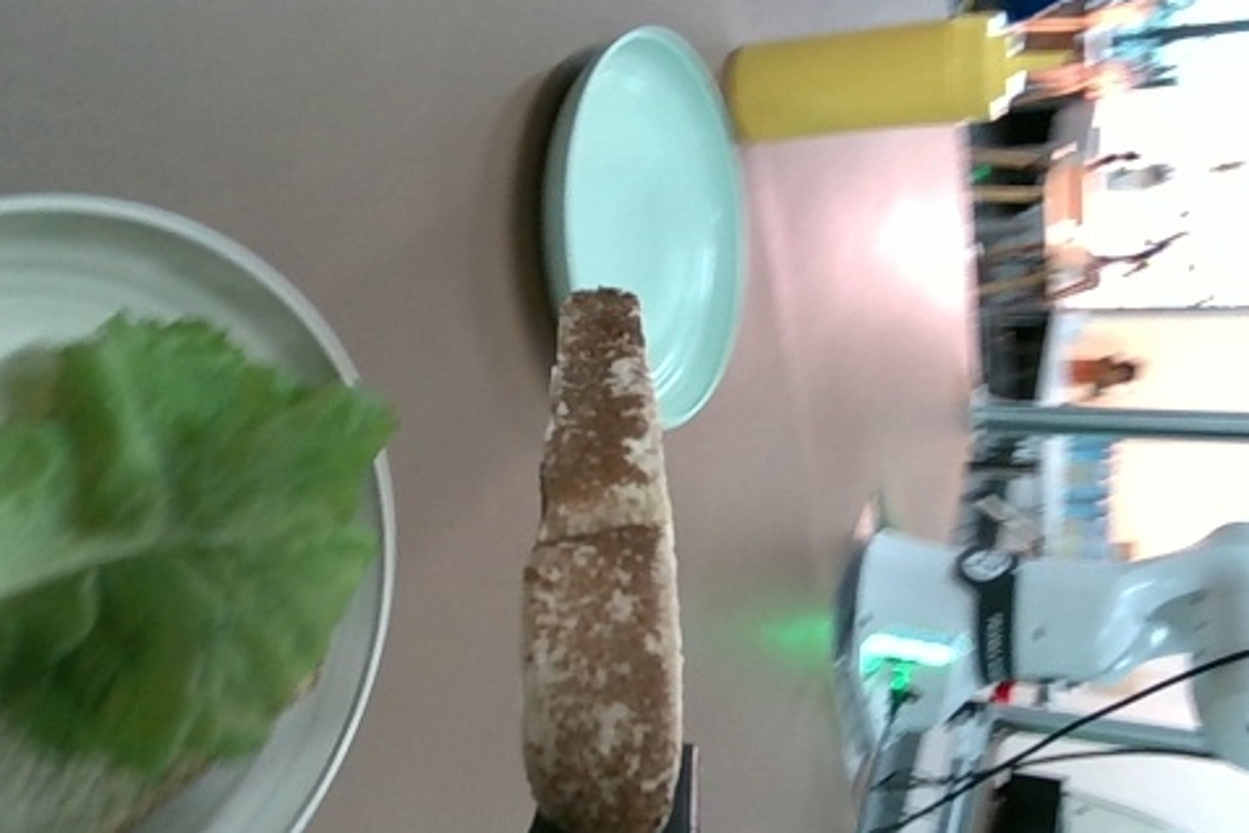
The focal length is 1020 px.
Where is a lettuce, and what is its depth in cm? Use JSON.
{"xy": [139, 547], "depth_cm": 25.3}
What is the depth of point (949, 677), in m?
0.950
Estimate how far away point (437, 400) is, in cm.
40.3
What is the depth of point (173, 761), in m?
0.273
